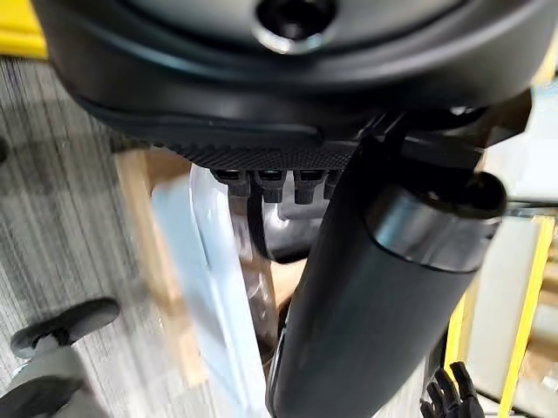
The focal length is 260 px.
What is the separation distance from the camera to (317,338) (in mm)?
78

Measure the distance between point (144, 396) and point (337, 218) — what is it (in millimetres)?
865

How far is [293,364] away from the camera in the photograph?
3.45 inches

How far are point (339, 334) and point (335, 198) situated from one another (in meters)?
0.038

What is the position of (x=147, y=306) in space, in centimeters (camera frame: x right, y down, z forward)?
(-35.6, 21.7, 65.3)

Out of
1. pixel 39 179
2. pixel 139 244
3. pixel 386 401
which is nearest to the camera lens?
pixel 386 401

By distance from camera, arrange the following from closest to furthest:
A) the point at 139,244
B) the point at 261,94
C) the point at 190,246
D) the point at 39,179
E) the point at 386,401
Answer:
1. the point at 261,94
2. the point at 386,401
3. the point at 190,246
4. the point at 39,179
5. the point at 139,244

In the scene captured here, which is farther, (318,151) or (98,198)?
(98,198)

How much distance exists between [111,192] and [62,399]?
389mm

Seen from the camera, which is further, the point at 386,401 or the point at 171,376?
the point at 171,376

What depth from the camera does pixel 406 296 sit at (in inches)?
2.46

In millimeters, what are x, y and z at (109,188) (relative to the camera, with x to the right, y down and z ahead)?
(-387, -65, 562)

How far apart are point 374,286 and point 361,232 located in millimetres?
14

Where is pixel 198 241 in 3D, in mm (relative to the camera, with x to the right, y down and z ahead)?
(-102, 25, 289)

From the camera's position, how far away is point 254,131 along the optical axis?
6.0cm

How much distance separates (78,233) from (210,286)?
0.434 metres

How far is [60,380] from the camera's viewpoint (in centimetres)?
35.0

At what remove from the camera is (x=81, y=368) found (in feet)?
1.440

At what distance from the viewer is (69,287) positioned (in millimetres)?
552

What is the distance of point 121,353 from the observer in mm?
632

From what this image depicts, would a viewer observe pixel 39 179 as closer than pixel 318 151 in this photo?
No

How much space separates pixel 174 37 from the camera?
0.144 ft

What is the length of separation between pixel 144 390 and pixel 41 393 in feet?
1.468
